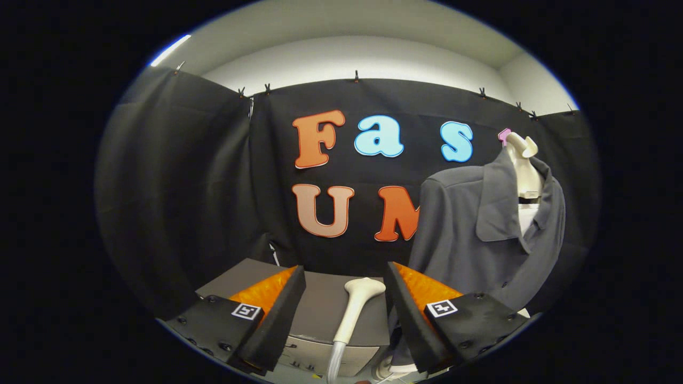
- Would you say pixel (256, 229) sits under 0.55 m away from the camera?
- no
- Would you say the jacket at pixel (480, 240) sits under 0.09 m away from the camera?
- no
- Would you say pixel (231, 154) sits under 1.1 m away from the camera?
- yes
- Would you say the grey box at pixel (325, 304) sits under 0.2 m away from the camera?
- no
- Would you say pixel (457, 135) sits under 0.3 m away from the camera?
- no
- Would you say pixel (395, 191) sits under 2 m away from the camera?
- yes
